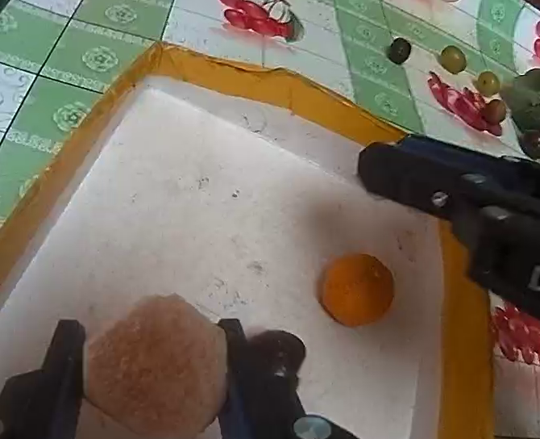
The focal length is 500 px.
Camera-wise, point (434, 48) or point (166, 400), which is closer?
point (166, 400)

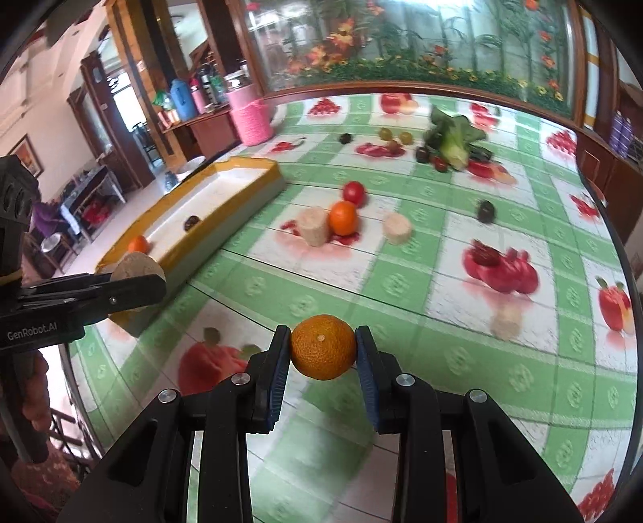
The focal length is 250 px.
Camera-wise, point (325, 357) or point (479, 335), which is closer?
point (325, 357)

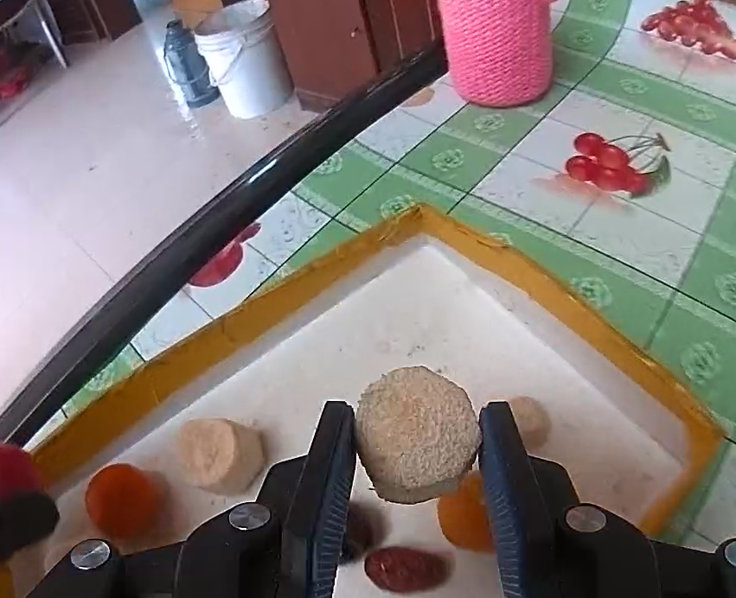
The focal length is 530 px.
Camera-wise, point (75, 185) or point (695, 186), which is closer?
point (695, 186)

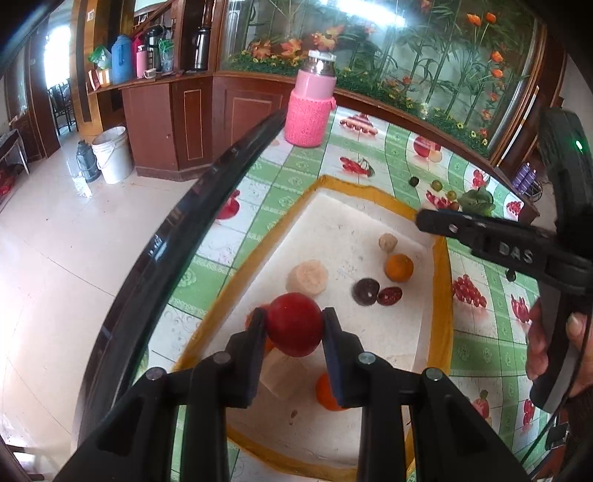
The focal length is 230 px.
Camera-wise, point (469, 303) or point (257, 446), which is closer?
point (257, 446)

